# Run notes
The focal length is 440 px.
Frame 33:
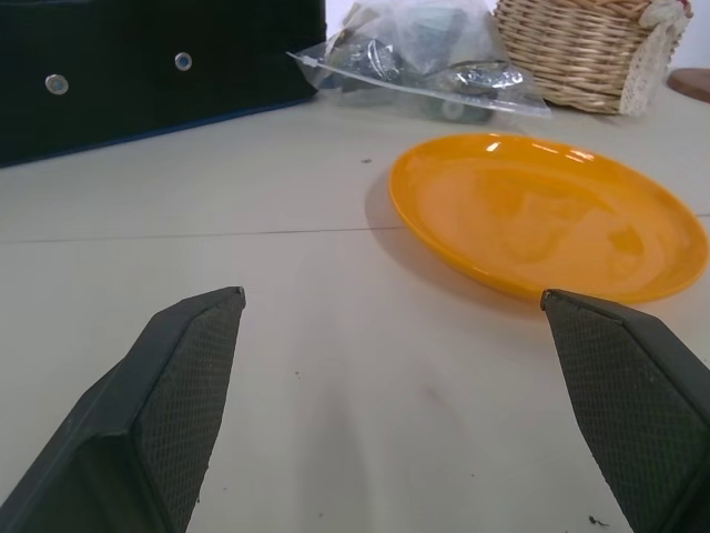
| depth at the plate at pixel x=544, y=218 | 299 millimetres |
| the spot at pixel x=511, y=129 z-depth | 439 millimetres |
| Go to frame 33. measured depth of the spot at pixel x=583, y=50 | 463 millimetres |
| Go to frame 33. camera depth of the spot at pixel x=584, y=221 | 298 millimetres |
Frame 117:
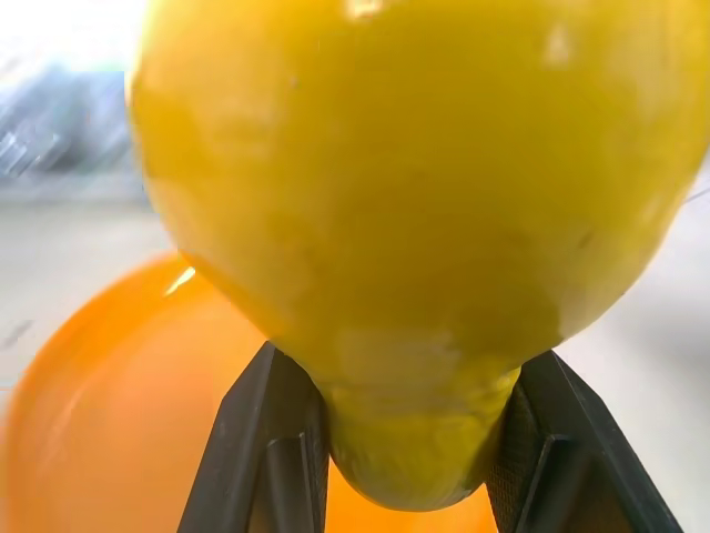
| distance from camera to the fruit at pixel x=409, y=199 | 61 millimetres |
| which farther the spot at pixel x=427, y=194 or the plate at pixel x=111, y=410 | The plate at pixel x=111, y=410 |
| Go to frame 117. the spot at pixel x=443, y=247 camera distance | 63 millimetres |
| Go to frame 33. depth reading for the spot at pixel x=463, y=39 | 427 millimetres |
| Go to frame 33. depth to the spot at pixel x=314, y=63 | 435 millimetres |
